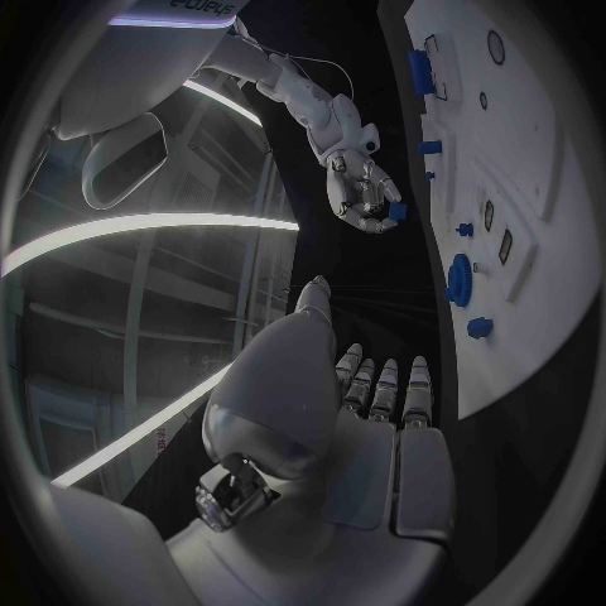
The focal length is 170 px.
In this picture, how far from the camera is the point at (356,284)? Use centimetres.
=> Approx. 114.9 centimetres.
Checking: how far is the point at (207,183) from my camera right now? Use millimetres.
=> Approx. 1870 millimetres.
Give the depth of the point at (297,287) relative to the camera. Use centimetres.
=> Approx. 142.3 centimetres.
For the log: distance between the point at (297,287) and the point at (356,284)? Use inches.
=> Approx. 19.7 inches.
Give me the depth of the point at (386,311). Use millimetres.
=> Approx. 934 millimetres.
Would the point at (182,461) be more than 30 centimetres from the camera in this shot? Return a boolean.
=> True
